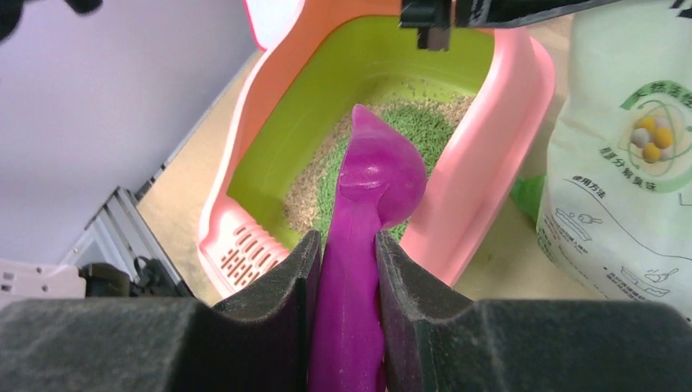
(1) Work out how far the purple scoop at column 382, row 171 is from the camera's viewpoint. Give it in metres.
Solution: 0.173
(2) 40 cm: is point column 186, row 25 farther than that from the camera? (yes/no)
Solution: Yes
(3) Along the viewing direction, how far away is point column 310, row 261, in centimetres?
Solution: 10.7
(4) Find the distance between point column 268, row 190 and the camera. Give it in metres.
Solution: 0.456
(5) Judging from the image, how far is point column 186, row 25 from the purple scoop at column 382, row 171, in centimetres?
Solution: 56.9
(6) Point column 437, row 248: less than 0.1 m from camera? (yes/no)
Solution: No
